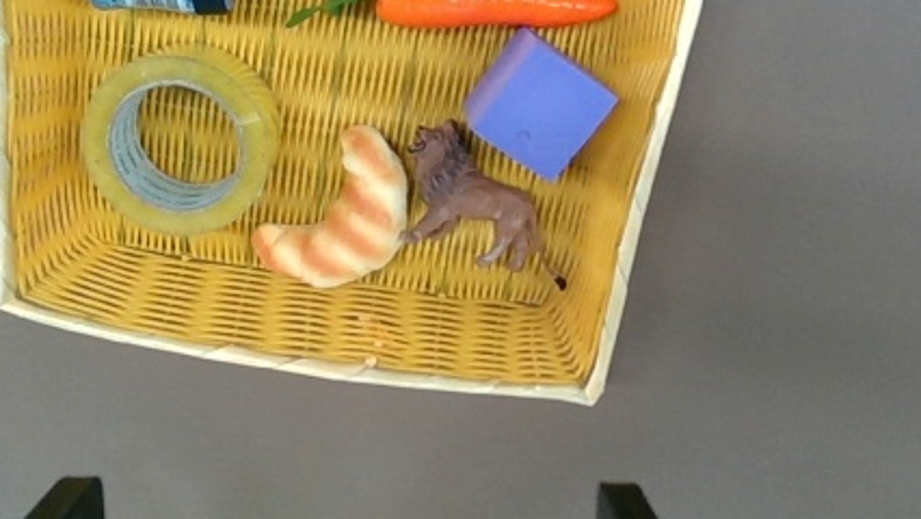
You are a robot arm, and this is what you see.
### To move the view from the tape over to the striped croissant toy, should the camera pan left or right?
right

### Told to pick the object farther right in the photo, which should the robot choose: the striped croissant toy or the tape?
the striped croissant toy

